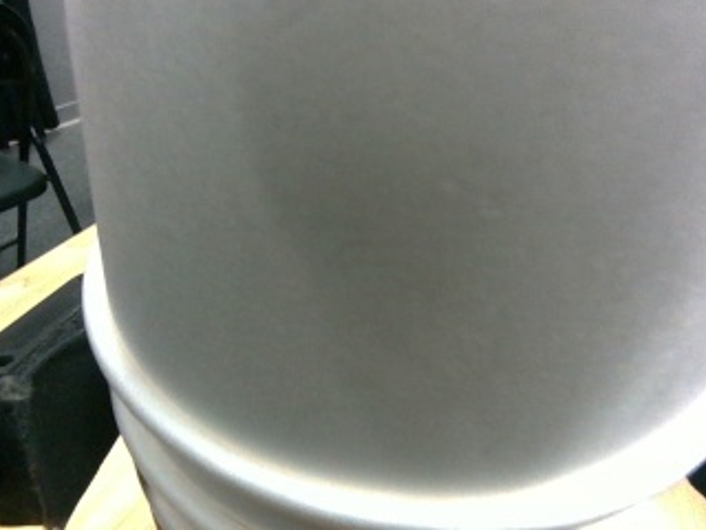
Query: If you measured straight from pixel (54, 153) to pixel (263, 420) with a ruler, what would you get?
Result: 255.0 centimeters.
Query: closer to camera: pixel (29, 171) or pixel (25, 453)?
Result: Pixel (25, 453).
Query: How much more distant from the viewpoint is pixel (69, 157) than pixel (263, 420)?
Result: 206.6 centimeters.
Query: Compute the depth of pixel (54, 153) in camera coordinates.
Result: 213.0 centimeters.
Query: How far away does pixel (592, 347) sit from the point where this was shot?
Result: 4.2 centimeters.
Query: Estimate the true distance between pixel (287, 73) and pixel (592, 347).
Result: 3.3 centimeters.
